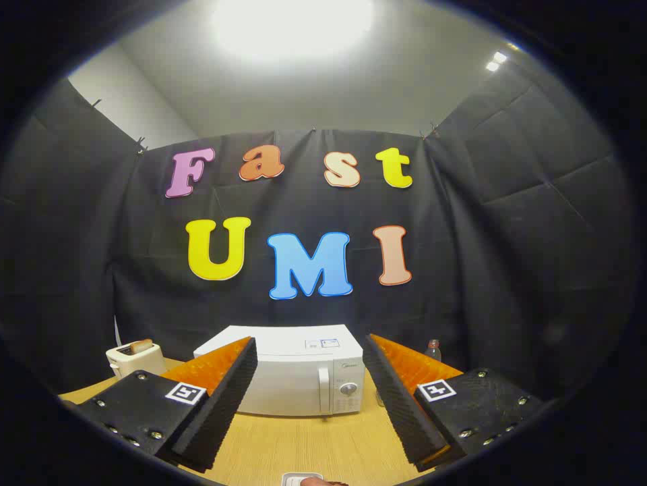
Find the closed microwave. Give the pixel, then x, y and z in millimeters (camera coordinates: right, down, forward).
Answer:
(292, 378), at (-62, 333, 388)

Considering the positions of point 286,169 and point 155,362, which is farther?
point 286,169

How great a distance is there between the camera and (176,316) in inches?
29.95

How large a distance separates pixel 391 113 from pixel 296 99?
41.44 inches

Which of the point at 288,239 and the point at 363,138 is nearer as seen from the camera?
the point at 288,239

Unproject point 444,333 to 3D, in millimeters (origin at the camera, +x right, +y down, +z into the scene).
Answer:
(537, 442, 787)

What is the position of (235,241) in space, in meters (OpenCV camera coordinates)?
(-0.376, -0.007, 0.895)

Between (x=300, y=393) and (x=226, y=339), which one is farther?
(x=226, y=339)

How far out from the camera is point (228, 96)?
173.6cm

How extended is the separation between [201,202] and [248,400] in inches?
37.37

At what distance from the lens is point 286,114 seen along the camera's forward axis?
204.9 centimetres

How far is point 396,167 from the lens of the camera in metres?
1.068

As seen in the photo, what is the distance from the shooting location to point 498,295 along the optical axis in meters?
0.611

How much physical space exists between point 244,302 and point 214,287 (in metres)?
0.152

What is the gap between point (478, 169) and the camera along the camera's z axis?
0.742 meters

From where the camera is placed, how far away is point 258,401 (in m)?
0.376

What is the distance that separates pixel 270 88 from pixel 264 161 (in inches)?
61.89

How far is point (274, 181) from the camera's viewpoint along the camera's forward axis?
3.244 ft
